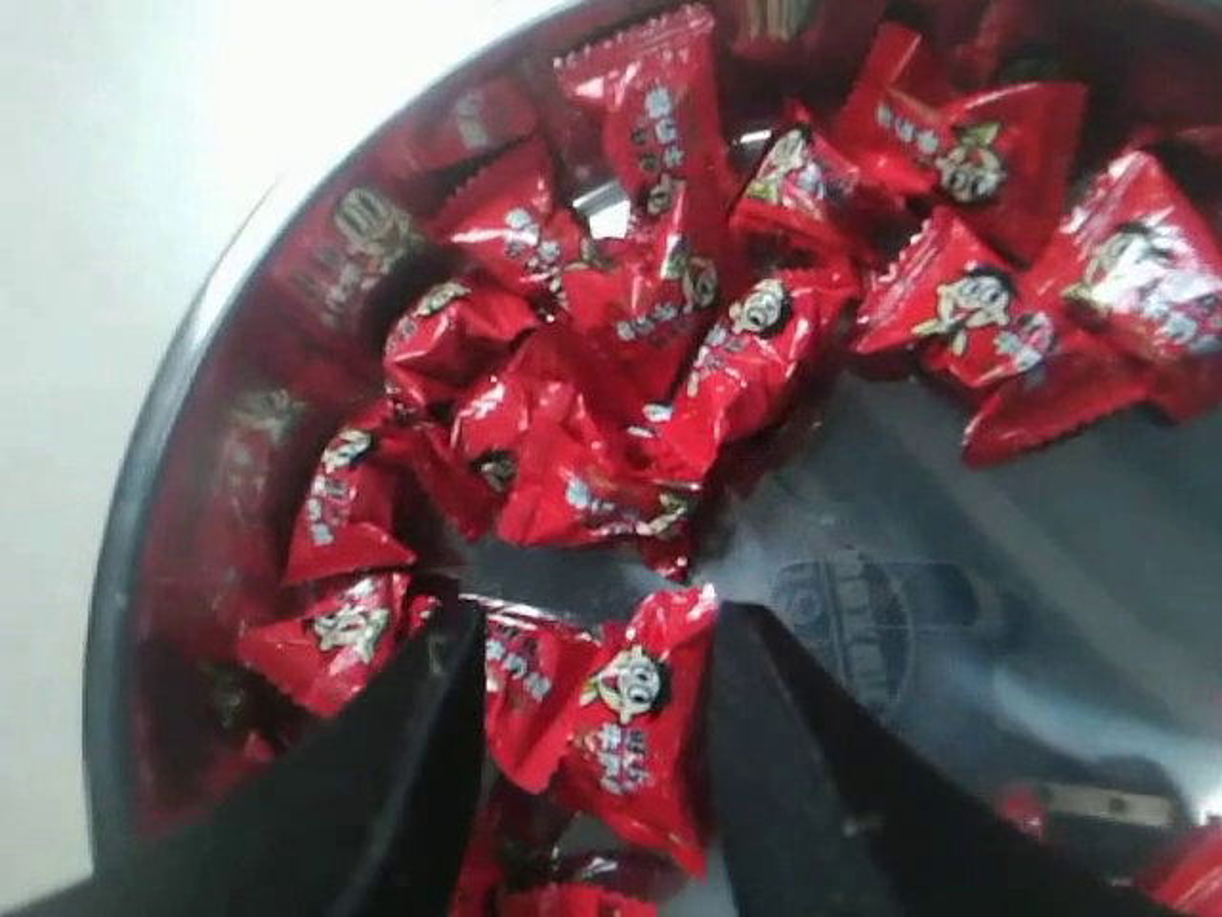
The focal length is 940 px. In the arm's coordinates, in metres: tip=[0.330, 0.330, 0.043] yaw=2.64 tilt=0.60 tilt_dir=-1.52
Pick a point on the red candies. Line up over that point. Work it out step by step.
Red candies: at (615, 709)
Going straight down, the gripper lands at: (674, 646)
Offset right in the image ≈ -0.009 m
Offset up in the image ≈ -0.011 m
Image right, in the arm's axes = (cos(yaw), sin(yaw)) = (cos(2.64), sin(2.64)) = (-0.877, 0.481)
Image up, in the arm's axes = (-sin(yaw), cos(yaw)) = (-0.481, -0.877)
Move = offset right × image right + offset up × image up = -0.009 × (-0.877, 0.481) + (-0.011) × (-0.481, -0.877) = (0.013, 0.005) m
Target = tip + move = (0.330, 0.330) + (0.013, 0.005) = (0.343, 0.335) m
Length of the move = √(0.013² + 0.005²) = 0.014 m
Lined up already (within 0.02 m)? 0.014 < 0.02, so yes
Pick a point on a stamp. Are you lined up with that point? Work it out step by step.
Stamp: at (860, 633)
Going straight down, the gripper lands at: (674, 646)
Offset right in the image ≈ 0.029 m
Offset up in the image ≈ 0.002 m
Image right, in the arm's axes = (cos(yaw), sin(yaw)) = (cos(2.64), sin(2.64)) = (-0.877, 0.481)
Image up, in the arm's axes = (-sin(yaw), cos(yaw)) = (-0.481, -0.877)
Move = offset right × image right + offset up × image up = 0.029 × (-0.877, 0.481) + 0.002 × (-0.481, -0.877) = (-0.026, 0.012) m
Target = tip + move = (0.330, 0.330) + (-0.026, 0.012) = (0.304, 0.342) m
Length of the move = √((-0.026)² + 0.012²) = 0.029 m
Lined up (within 0.02 m)? 0.029 ≥ 0.02, so no
